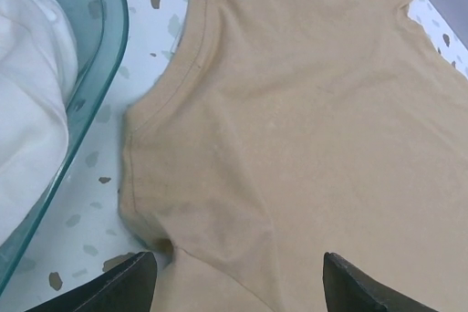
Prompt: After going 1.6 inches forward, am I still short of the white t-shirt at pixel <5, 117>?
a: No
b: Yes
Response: b: Yes

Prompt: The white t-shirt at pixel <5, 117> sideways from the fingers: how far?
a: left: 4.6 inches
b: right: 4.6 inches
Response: a: left: 4.6 inches

